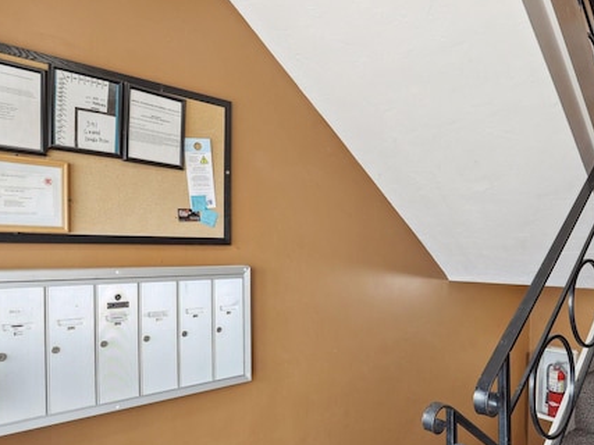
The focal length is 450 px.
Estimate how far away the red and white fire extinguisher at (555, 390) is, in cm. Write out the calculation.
Edges: (556, 362), (554, 417)
Physical span ≈ 37.8 cm
Span in the image = √((556 − 554)² + (417 − 362)²) = 55 px
Distance = focal length × physical span ÷ span in the image = 450 × 37.8 ÷ 55 = 309.3 cm
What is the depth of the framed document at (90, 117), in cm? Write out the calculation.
Edges: (86, 73), (86, 153)
Physical span ≈ 23.1 cm
Span in the image = 153 − 73 = 80 px
Distance = focal length × physical span ÷ span in the image = 450 × 23.1 ÷ 80 = 129.9 cm
